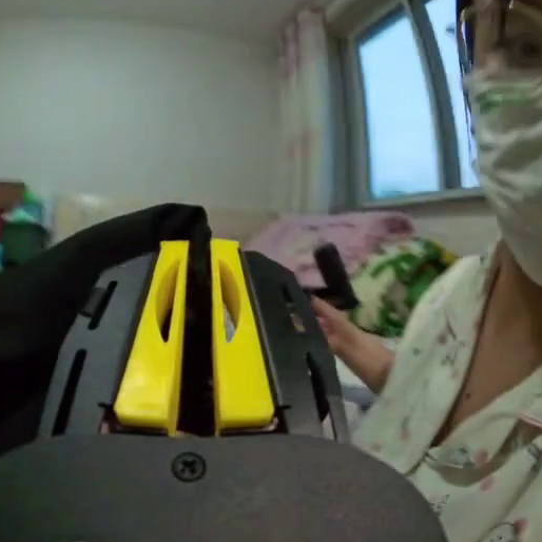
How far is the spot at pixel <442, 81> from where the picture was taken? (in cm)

It's about 172.4 cm away.

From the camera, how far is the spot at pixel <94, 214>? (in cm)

It's 229.3 cm away.

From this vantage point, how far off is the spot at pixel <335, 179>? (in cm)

That's 285.5 cm.

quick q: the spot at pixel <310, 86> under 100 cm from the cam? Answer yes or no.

No.

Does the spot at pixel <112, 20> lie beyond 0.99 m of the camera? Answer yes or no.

Yes.

